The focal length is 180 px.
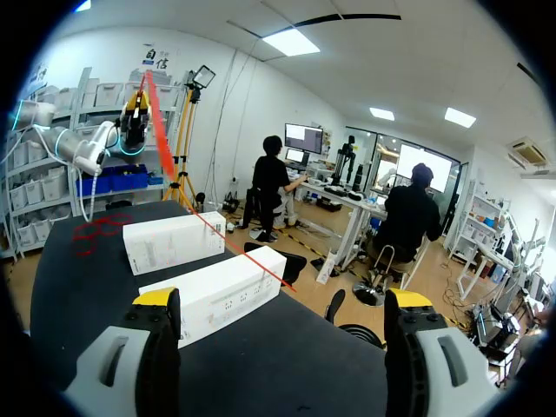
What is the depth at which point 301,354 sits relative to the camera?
258mm

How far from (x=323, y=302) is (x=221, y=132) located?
262.1cm

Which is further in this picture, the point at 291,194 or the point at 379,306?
the point at 291,194

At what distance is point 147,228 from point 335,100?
15.744 ft

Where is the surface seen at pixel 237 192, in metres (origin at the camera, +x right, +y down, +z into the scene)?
(-0.813, -0.364, 3.221)

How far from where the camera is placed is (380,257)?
1.252 m

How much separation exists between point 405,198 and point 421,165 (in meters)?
0.321

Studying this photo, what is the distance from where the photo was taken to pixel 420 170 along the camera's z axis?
1.074 m

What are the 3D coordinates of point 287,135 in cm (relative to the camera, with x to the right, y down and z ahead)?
(7.6, -112.8, 253.3)

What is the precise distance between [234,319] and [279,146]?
6.044 feet

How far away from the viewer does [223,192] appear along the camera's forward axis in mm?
2990

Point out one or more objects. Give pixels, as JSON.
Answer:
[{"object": "strap", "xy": [159, 127]}]

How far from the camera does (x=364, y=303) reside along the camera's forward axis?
1403 mm

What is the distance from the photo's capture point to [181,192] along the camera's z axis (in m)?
1.747

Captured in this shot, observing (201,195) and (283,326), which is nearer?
(283,326)

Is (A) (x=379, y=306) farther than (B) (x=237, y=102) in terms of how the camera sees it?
No

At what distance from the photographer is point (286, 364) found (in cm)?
23.5

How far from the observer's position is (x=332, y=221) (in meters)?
3.349
